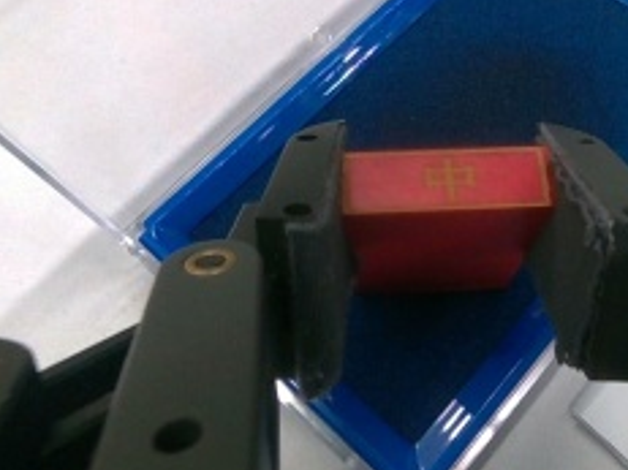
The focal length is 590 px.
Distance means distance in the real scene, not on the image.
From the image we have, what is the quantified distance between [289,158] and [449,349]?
0.167 ft

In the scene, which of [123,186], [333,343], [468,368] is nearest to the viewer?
[333,343]

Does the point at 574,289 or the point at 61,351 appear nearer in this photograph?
the point at 574,289

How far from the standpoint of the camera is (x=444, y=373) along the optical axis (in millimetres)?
115

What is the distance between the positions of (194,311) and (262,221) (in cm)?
1.8

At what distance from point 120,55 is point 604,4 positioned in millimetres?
132

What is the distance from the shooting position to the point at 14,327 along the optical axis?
151mm

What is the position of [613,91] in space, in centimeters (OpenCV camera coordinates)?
(7.1, -3.4, 13.1)

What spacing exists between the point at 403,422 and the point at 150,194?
0.286ft

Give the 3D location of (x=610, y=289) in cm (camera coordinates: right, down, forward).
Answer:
(4.1, 0.8, 7.7)

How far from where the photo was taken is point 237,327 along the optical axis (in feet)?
0.22

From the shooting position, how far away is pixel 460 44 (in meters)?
0.14

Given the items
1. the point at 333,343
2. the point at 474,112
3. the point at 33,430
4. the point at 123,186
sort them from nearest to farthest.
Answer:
the point at 33,430 → the point at 333,343 → the point at 474,112 → the point at 123,186

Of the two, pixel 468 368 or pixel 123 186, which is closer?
pixel 468 368

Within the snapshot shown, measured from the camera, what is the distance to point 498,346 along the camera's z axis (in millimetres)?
115

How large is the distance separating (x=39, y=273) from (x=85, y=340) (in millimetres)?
22

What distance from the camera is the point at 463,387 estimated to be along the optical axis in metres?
0.11

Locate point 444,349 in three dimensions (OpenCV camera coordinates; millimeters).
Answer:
(27, 23, 117)

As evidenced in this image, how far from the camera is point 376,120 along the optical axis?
138 millimetres

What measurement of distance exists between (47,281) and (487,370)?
0.352 feet

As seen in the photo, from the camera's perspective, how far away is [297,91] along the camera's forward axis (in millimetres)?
141

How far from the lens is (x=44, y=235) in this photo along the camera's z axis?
159mm
